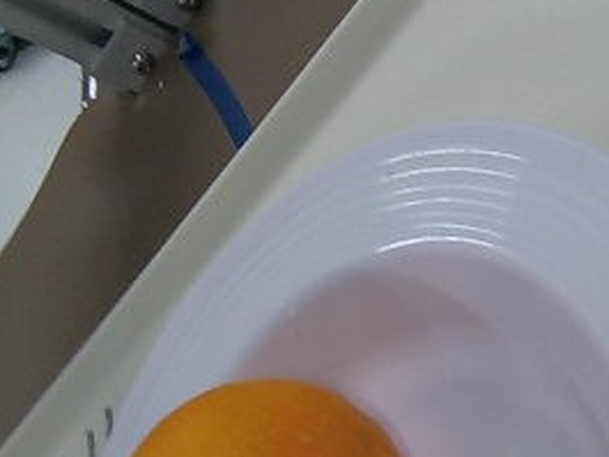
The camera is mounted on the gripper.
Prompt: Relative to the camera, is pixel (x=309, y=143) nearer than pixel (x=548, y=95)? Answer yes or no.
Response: No.

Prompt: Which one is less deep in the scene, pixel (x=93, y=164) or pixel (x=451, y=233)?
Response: When pixel (x=93, y=164) and pixel (x=451, y=233) are compared by distance to the camera, the closer is pixel (x=451, y=233).

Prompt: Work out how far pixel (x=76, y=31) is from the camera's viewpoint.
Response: From where the picture was taken, pixel (x=76, y=31) is about 17 inches away.

